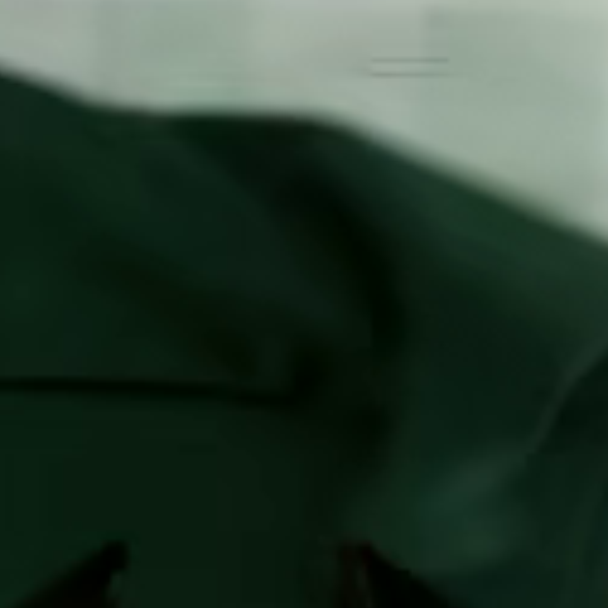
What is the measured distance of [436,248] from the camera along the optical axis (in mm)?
242

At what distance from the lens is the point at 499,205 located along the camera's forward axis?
0.801ft

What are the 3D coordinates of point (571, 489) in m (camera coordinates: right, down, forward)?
(0.059, 0.041, 0.249)

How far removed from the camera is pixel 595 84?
23.3 centimetres

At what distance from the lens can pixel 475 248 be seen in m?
0.242

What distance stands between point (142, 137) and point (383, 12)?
0.202ft

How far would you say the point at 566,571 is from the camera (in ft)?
0.824

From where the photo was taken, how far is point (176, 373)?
0.259 m

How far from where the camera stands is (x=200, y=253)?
25.3cm

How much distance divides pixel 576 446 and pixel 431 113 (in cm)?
7.9

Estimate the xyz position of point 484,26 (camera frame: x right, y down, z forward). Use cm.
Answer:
(3.7, -5.7, 23.5)

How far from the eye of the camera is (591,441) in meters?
0.247

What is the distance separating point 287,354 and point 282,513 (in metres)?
0.038

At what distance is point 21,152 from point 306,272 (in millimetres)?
75

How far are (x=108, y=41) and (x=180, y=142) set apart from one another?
0.030m

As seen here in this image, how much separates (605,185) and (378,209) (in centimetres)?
4.7

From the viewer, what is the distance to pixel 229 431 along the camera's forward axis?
0.258 meters

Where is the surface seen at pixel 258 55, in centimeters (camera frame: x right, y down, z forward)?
(-1.0, -5.5, 25.0)
